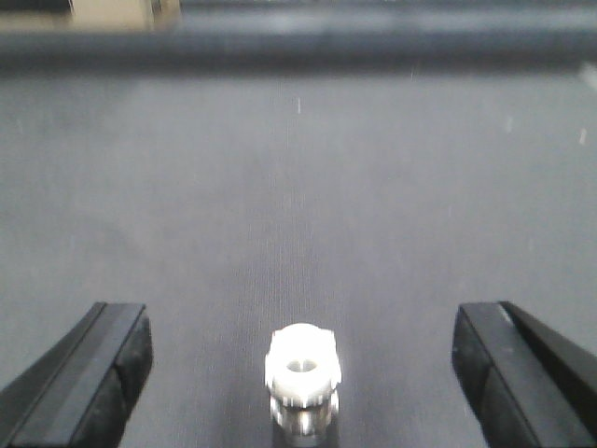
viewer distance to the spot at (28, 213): 0.548 meters.
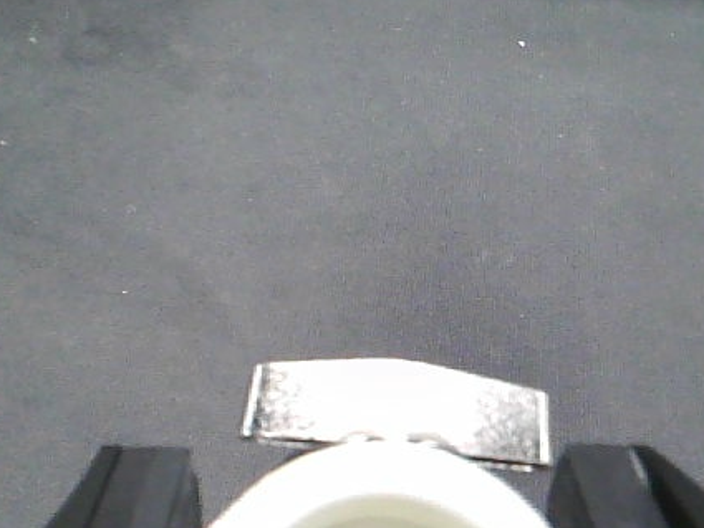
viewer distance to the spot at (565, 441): 0.464 meters.
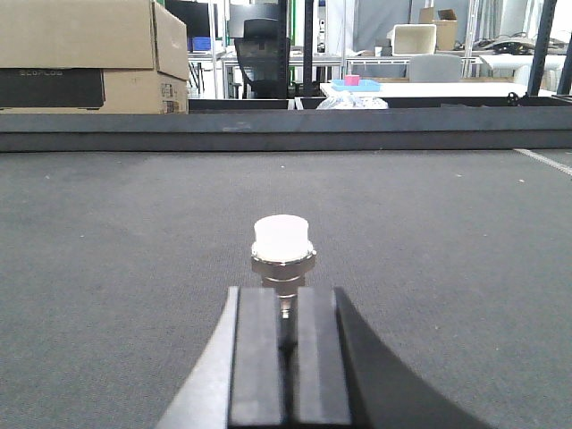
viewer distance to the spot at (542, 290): 0.416 meters.
